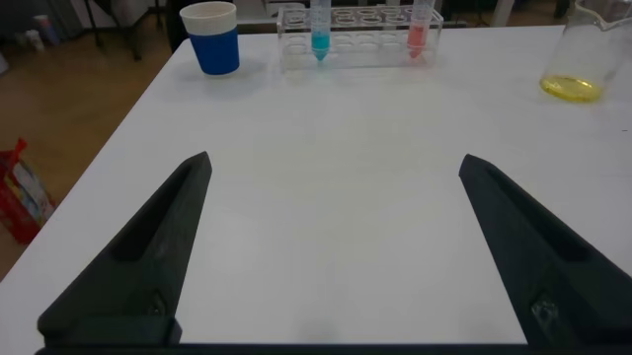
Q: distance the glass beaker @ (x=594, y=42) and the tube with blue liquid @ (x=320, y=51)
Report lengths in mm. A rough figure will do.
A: 334 millimeters
